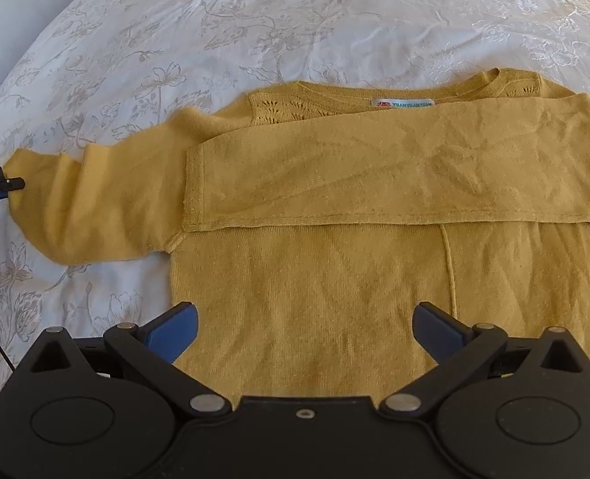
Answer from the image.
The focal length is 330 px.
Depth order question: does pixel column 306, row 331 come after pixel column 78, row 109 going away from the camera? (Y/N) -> N.
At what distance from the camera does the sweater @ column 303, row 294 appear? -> 23.3 centimetres.
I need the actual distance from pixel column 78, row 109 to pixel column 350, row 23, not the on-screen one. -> 39.7 centimetres.
